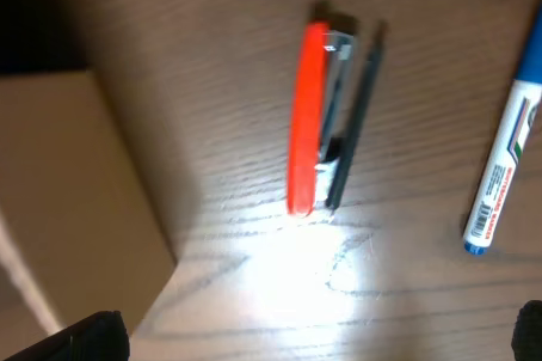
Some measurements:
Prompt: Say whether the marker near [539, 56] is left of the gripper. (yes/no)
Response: no

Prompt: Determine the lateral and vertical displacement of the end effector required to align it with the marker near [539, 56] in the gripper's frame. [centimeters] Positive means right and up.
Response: (11.1, 5.6)

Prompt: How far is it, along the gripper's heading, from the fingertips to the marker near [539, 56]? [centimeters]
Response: 13.0

